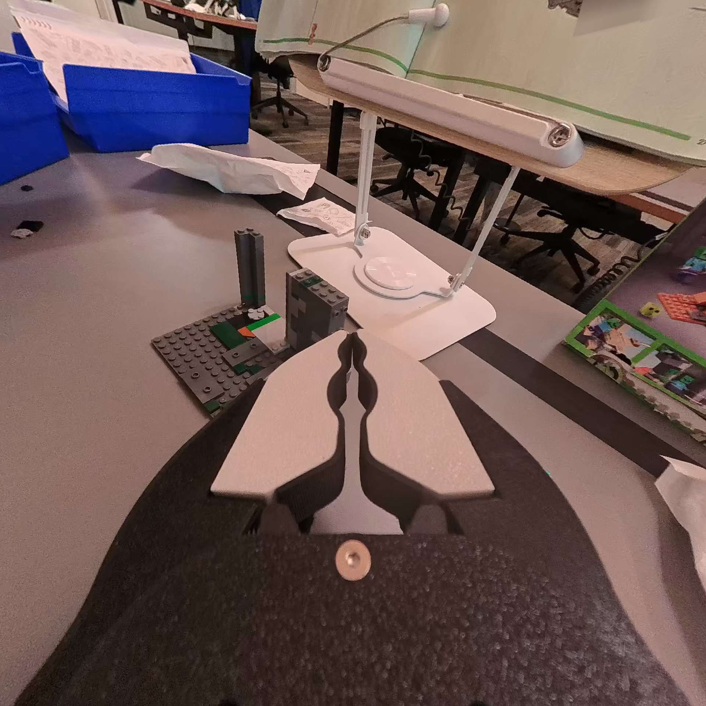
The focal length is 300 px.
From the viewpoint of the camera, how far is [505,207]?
107.94 inches

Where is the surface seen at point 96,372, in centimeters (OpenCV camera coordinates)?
(-18.3, 1.4, 21.1)

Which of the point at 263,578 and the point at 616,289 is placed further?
the point at 616,289

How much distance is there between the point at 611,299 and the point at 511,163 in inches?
6.76

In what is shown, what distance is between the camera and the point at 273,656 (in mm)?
40

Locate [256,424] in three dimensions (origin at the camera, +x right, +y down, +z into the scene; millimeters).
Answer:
(-26, 19, 80)

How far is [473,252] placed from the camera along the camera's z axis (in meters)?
0.292

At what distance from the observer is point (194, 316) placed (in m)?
0.263

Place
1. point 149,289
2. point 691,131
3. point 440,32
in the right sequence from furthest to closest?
point 149,289
point 440,32
point 691,131

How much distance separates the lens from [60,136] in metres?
0.406

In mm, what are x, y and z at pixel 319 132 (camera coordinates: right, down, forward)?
(-409, -2683, 3599)

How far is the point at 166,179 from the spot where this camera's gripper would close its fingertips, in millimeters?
469

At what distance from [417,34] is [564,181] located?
0.148 m

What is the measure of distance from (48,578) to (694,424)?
17.98 inches

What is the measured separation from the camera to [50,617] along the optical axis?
0.425 feet

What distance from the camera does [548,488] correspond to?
6.5cm

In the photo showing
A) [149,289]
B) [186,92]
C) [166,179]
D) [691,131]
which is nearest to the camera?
[691,131]

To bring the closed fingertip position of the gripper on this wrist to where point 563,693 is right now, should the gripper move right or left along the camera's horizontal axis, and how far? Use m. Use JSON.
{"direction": "right", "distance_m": 0.026}

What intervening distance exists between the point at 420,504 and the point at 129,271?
34.1cm

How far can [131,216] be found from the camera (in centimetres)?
35.3

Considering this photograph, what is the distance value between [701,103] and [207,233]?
0.409 m

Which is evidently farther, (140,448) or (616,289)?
(616,289)

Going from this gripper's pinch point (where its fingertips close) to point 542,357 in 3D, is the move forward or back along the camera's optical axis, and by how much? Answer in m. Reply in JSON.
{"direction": "forward", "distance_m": 0.162}

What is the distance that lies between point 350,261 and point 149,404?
0.255 m

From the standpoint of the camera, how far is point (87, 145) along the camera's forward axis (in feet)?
1.531

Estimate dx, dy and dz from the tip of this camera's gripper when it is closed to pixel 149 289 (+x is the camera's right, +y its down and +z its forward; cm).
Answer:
(-19.0, -5.0, 13.2)

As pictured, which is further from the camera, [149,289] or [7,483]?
[149,289]
